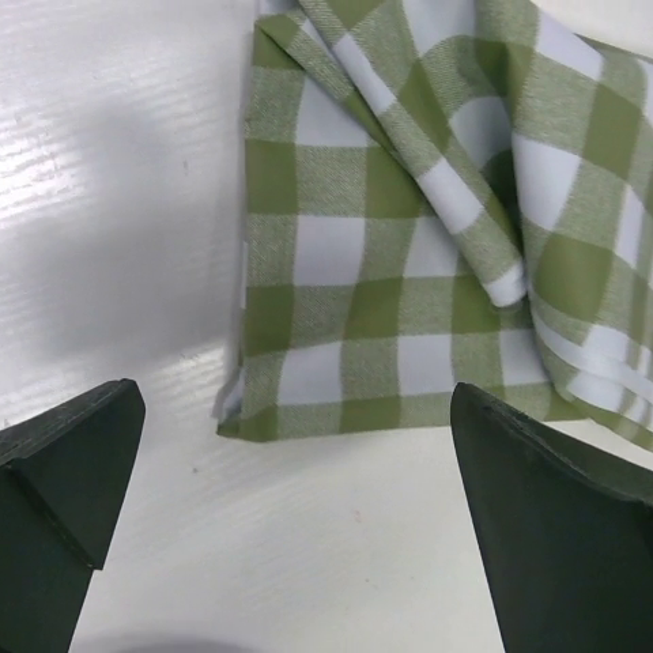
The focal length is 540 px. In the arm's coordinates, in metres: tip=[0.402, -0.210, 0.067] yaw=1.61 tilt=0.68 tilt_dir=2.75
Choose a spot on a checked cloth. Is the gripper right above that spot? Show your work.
Checked cloth: pixel (493, 196)
Going straight down, the gripper lands at: (252, 345)
Gap right in the image ≈ 0.091 m
Gap up in the image ≈ 0.050 m
Image right, in the arm's axes = (cos(yaw), sin(yaw)) = (cos(1.61), sin(1.61)) = (-0.039, 0.999)
Image up, in the arm's axes = (-sin(yaw), cos(yaw)) = (-0.999, -0.039)
Move = gap right × image right + gap up × image up = 0.091 × (-0.039, 0.999) + 0.050 × (-0.999, -0.039) = (-0.053, 0.089) m
Goal = tip + move = (0.402, -0.210) + (-0.053, 0.089) = (0.349, -0.121) m
Length of the move = √((-0.053)² + 0.089²) = 0.104 m
Lined up (within 0.02 m)? 0.104 ≥ 0.02, so no
